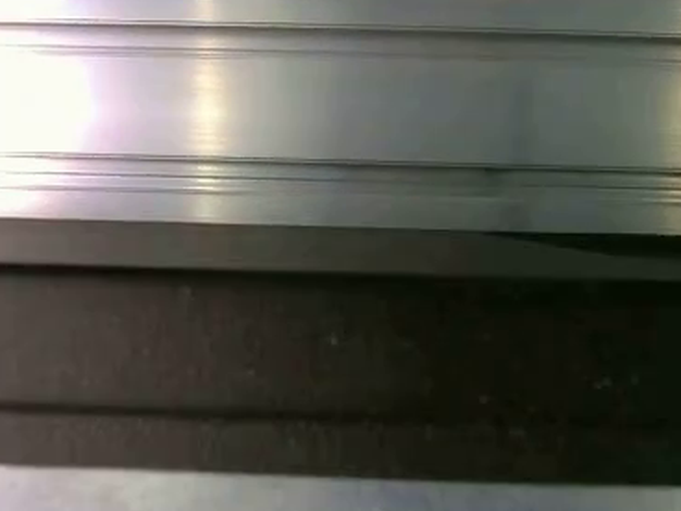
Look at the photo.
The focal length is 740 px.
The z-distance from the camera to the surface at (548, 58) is 21.2 centimeters.
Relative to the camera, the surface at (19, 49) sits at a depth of 22.4 centimeters.
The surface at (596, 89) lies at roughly 21.5 centimeters from the camera.
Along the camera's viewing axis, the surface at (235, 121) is 22.4 centimeters out.
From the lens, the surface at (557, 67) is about 21.3 centimeters away.
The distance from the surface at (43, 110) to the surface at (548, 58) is 15.5 centimeters.
